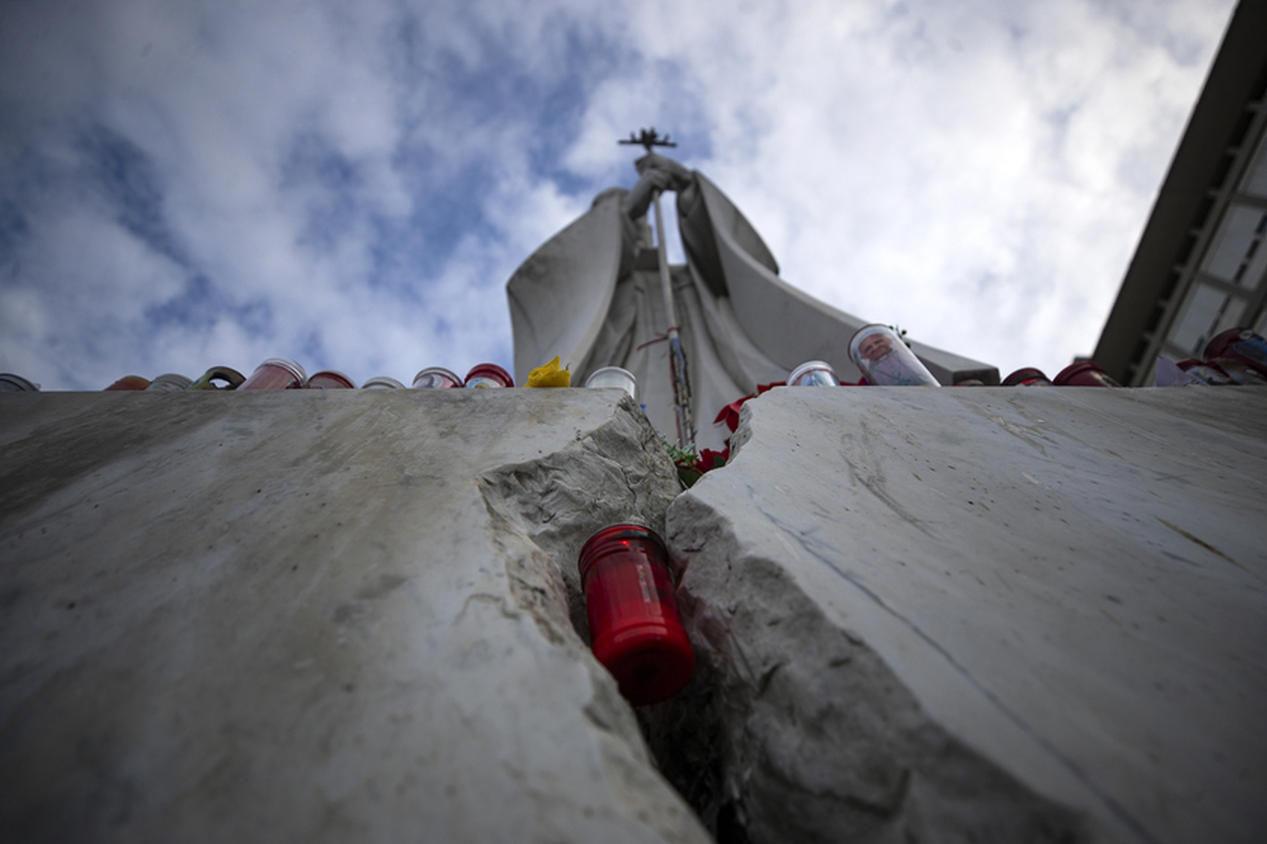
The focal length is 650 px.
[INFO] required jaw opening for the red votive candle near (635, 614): 0.06 meters.
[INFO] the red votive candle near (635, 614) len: 0.13 meters.
